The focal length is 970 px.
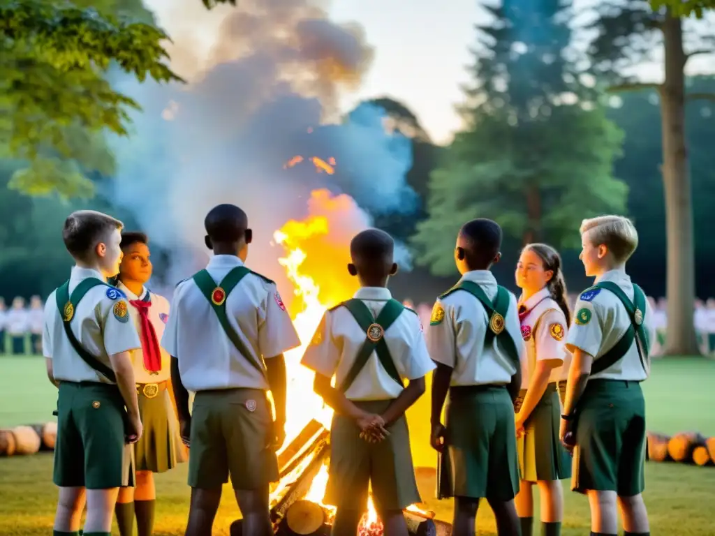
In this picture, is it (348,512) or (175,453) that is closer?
(348,512)

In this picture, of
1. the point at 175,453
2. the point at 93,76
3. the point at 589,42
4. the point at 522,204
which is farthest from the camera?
the point at 522,204

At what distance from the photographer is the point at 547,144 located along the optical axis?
3600 centimetres

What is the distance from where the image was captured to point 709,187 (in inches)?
1544

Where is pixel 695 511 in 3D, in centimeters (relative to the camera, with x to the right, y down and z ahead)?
(261, 188, 746)

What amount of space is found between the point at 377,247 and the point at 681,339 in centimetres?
2299

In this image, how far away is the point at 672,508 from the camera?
24.9 feet

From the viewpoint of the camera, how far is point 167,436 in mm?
5973

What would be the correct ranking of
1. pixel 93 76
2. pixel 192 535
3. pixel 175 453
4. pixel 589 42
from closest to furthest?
pixel 192 535 → pixel 175 453 → pixel 93 76 → pixel 589 42

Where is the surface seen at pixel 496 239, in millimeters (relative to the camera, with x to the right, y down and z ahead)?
(730, -153, 5094)

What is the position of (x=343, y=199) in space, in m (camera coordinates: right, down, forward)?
(-0.12, -0.61, 8.57)

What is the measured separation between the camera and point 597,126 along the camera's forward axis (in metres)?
36.3

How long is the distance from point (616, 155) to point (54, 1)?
26818mm

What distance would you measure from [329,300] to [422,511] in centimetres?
213

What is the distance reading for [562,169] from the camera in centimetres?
3534

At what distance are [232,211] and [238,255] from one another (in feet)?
0.74

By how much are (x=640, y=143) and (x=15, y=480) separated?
120 ft

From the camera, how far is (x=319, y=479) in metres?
6.34

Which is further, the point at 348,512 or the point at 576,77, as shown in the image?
the point at 576,77

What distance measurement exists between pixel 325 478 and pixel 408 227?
106 feet

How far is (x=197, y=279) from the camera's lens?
489 centimetres

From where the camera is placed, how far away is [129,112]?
28000mm
